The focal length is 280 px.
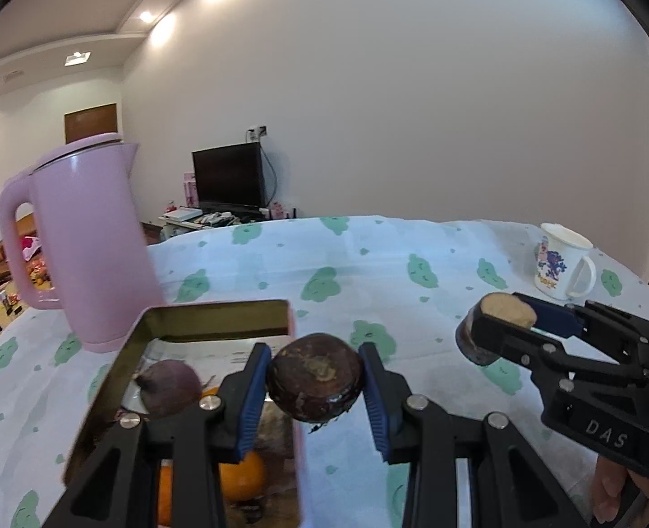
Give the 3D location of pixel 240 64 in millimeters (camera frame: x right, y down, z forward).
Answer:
(-585, -1459, 1548)

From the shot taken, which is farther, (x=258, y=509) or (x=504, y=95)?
(x=504, y=95)

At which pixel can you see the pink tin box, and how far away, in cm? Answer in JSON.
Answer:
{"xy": [214, 322], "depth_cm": 24.5}

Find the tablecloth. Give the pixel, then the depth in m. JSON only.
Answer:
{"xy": [366, 265], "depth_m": 0.384}

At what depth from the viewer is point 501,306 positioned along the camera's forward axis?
136mm

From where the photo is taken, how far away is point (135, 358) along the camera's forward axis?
19.7cm

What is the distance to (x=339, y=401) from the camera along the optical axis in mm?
91

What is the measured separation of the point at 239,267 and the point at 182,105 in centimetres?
253.5

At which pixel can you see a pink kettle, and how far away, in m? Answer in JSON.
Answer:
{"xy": [83, 243], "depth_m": 0.197}

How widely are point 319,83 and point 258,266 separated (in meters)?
1.426

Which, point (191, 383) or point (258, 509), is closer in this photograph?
point (258, 509)

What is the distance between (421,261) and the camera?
393 mm

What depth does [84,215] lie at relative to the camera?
0.629 feet

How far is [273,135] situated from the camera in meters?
1.644

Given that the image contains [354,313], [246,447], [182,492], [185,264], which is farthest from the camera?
[185,264]

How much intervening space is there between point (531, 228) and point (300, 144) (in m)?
1.419

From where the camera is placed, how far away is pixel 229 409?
72 millimetres

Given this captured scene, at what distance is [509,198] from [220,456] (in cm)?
139.0

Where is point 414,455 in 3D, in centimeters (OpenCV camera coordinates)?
(2.6, 5.4, 6.2)

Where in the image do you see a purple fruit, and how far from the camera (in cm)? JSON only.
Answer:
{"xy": [171, 387], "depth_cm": 14.6}

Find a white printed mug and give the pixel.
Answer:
[560,261]

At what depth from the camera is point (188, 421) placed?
0.207 feet
